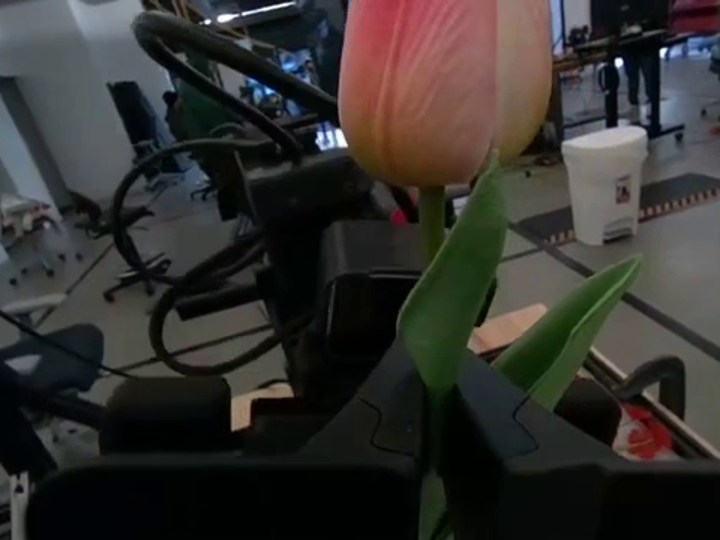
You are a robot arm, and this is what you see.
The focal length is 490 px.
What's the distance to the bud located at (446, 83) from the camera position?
8cm
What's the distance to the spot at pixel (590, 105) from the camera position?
444cm
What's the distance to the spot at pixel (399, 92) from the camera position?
8cm
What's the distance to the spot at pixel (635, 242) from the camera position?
274cm
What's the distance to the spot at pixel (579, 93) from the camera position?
454cm
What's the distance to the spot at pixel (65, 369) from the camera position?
158cm
